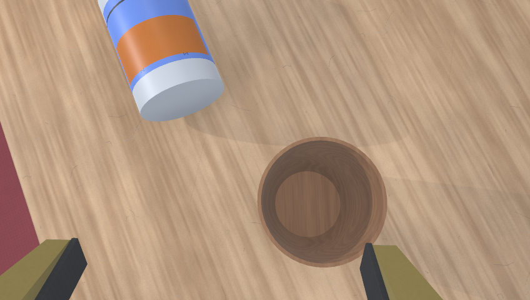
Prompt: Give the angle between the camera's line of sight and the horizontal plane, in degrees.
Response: 80

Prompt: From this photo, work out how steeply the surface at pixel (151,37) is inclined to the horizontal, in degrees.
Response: 0

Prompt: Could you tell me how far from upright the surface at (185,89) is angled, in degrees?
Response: 0

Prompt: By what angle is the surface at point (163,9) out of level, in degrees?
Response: 25

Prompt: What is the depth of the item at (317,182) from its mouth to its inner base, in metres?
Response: 0.07

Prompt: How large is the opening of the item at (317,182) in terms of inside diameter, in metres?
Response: 0.06

